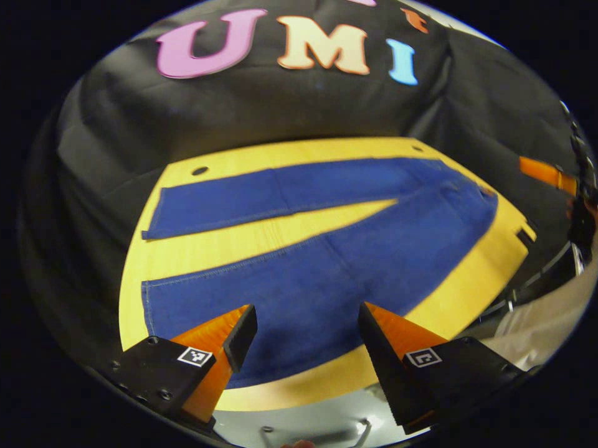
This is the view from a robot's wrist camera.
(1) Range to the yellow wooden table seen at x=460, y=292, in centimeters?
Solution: 20.0 cm
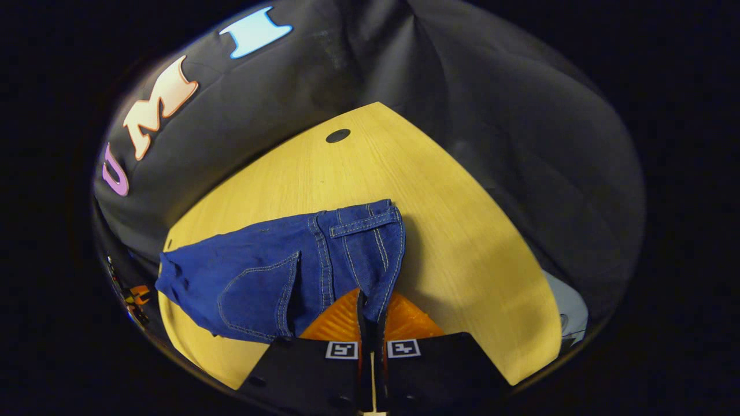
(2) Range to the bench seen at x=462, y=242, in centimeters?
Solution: 16.7 cm
